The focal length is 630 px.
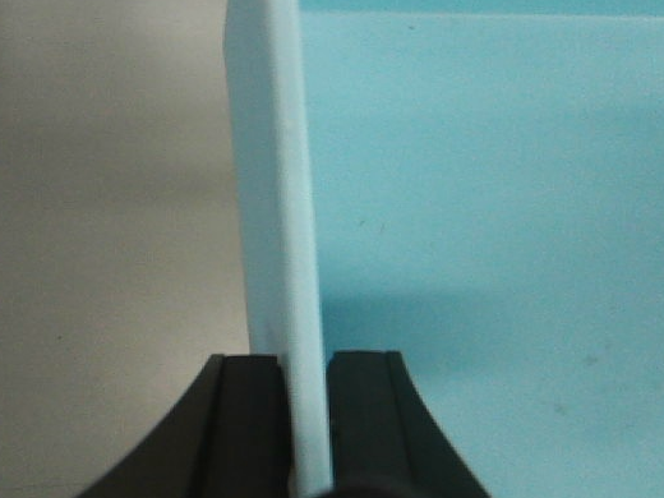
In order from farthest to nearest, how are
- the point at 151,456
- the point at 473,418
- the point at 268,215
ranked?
1. the point at 473,418
2. the point at 268,215
3. the point at 151,456

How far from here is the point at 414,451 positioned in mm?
83

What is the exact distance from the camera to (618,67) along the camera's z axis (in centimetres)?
21.8

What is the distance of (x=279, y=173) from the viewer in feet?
0.324

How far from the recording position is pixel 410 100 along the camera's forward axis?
7.54 inches

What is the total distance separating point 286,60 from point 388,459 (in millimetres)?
59

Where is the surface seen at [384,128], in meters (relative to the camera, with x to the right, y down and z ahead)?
(0.016, -0.036, 0.189)

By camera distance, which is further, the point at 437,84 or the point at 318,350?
the point at 437,84

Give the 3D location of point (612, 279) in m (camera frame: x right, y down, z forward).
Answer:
(0.085, 0.009, 0.200)

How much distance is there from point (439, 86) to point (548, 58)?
0.141 ft

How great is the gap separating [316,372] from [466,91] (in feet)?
0.440

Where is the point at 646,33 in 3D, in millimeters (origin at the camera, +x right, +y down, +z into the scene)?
(111, -76, 227)

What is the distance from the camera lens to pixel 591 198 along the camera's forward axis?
20.5cm

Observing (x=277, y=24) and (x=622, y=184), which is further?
(x=622, y=184)

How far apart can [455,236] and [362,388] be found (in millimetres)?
101

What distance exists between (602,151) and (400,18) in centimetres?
7.8

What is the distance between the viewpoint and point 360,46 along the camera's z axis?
19.8cm

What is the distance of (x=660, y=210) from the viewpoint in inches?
8.46

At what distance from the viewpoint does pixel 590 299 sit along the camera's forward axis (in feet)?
0.639

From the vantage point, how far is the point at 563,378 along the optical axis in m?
0.186

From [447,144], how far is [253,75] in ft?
0.277

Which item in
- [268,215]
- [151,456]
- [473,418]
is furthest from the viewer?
[473,418]

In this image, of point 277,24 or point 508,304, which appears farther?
point 508,304
